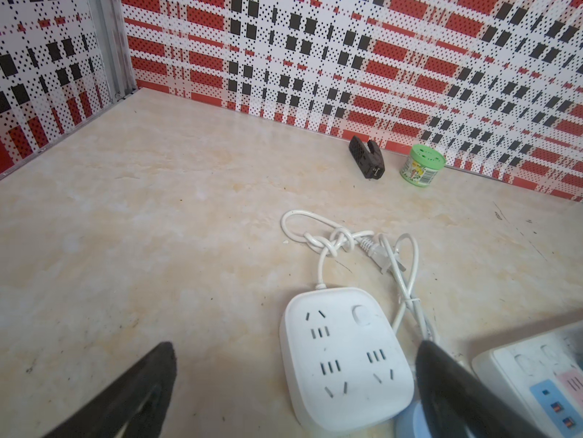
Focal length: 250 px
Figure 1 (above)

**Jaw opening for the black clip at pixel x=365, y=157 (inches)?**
2.2 inches.

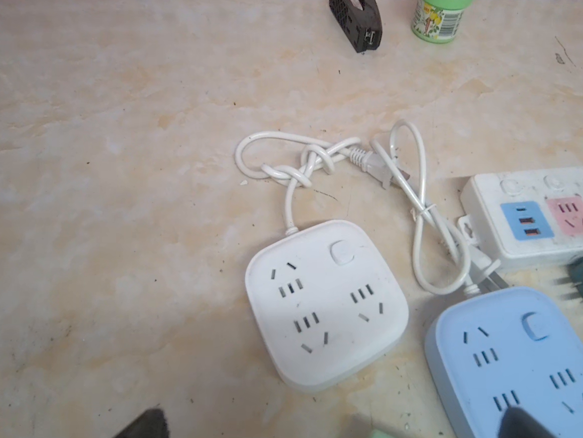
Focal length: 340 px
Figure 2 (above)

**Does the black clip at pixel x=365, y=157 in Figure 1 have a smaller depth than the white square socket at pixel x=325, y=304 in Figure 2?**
No.

